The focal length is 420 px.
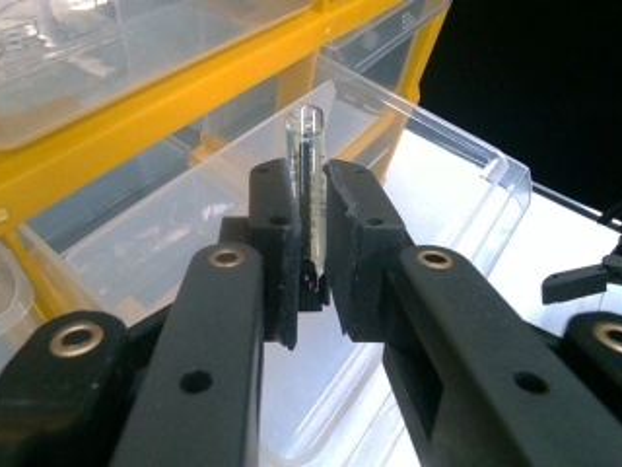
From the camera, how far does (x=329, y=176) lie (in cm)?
10.4

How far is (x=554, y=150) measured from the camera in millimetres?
1066

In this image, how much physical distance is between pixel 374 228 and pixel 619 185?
3.864 feet

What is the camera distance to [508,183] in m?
0.13

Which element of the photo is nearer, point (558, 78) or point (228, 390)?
point (228, 390)

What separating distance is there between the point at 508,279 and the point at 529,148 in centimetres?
84.9

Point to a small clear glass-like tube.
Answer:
(304, 183)

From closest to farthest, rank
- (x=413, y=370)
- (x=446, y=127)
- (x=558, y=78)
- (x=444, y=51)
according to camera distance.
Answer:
(x=413, y=370)
(x=446, y=127)
(x=558, y=78)
(x=444, y=51)

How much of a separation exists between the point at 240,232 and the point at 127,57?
4.9 cm

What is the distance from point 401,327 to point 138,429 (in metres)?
0.05

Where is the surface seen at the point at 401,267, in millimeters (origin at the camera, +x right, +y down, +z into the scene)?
(16, 6, 79)

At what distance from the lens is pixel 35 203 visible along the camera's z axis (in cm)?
8.8

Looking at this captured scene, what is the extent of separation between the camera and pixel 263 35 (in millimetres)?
134

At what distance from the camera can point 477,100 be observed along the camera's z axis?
1.10 m

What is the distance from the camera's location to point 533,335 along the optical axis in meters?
0.06

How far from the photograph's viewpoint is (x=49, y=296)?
10.6 cm

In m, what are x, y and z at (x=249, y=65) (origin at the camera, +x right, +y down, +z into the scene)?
(-0.019, -0.052, 0.128)

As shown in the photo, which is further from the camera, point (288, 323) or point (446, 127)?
point (446, 127)
